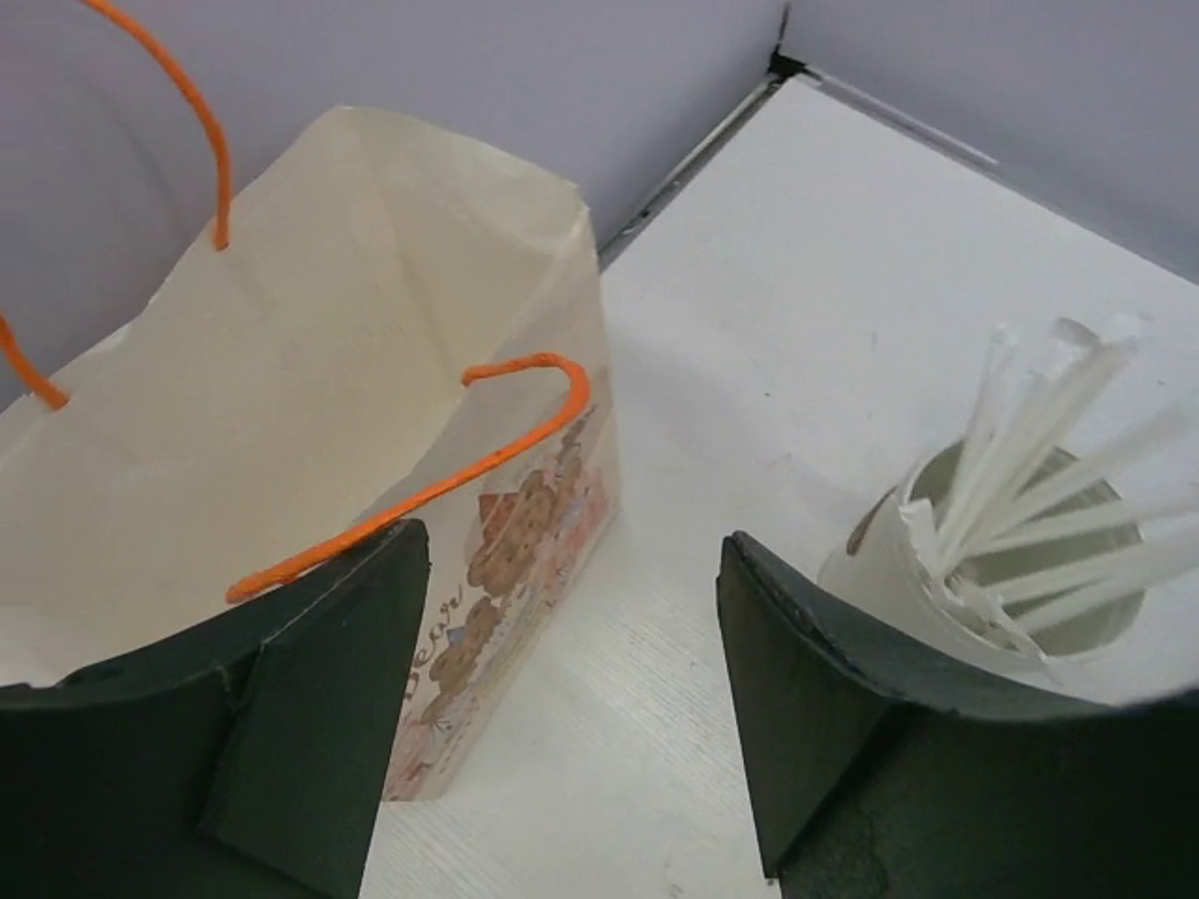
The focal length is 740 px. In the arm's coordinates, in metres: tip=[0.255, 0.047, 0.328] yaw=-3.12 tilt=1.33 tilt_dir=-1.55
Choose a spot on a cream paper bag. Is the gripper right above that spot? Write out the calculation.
Cream paper bag: at (281, 397)
Going straight down, the gripper lands at: (594, 718)
Offset right in the image ≈ -0.139 m
Offset up in the image ≈ 0.117 m
Image right, in the arm's axes = (cos(yaw), sin(yaw)) = (cos(-3.12), sin(-3.12)) = (-1.000, -0.022)
Image up, in the arm's axes = (-sin(yaw), cos(yaw)) = (0.022, -1.000)
Move = offset right × image right + offset up × image up = -0.139 × (-1.000, -0.022) + 0.117 × (0.022, -1.000) = (0.142, -0.114) m
New position = tip + move = (0.255, 0.047) + (0.142, -0.114) = (0.397, -0.067) m
Length of the move = √(0.142² + (-0.114)²) = 0.182 m
Lined up (within 0.02 m)? 0.182 ≥ 0.02, so no
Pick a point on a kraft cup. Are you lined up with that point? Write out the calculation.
Kraft cup: at (875, 572)
Going straight down, the gripper lands at: (594, 718)
Offset right in the image ≈ 0.135 m
Offset up in the image ≈ 0.055 m
Image right, in the arm's axes = (cos(yaw), sin(yaw)) = (cos(-3.12), sin(-3.12)) = (-1.000, -0.022)
Image up, in the arm's axes = (-sin(yaw), cos(yaw)) = (0.022, -1.000)
Move = offset right × image right + offset up × image up = 0.135 × (-1.000, -0.022) + 0.055 × (0.022, -1.000) = (-0.134, -0.058) m
New position = tip + move = (0.255, 0.047) + (-0.134, -0.058) = (0.121, -0.011) m
Length of the move = √((-0.134)² + (-0.058)²) = 0.146 m
Lined up (within 0.02 m)? 0.146 ≥ 0.02, so no
